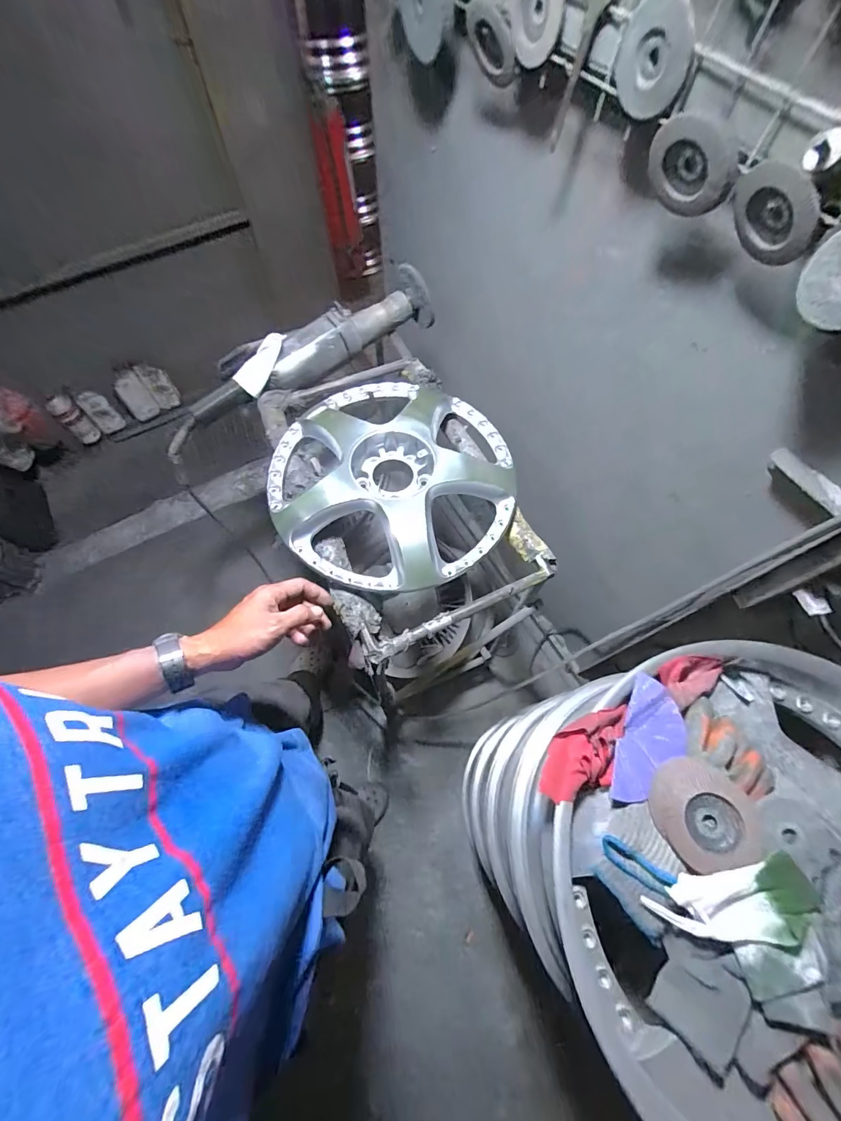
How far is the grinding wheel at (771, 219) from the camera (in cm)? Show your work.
Opposite edges: (776, 160), (776, 266)
Physical span ≈ 10.6 cm
Span in the image = 266 - 160 = 106 px
Focal length ≈ 430 px
Distance = focal length * physical span / span in the image = 430 * 10.6 / 106 = 43.0 cm
